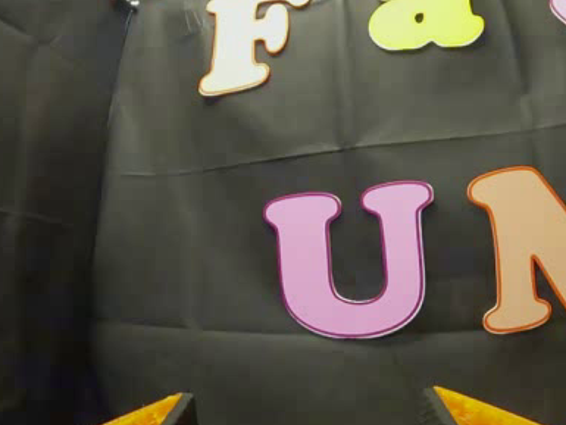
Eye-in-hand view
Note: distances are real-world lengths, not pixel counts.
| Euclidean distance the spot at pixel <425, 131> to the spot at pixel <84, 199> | 71.9cm |
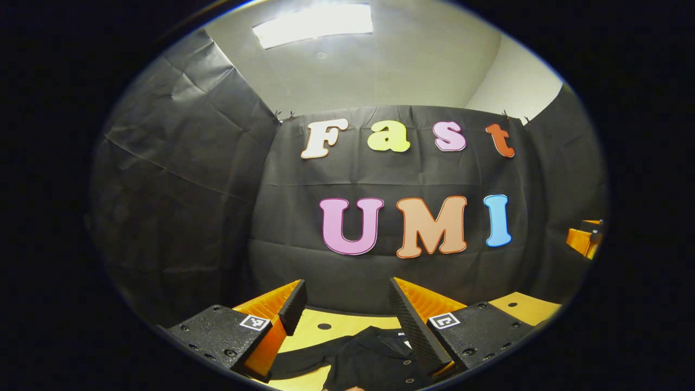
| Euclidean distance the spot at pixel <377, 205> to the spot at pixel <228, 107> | 90.0cm |
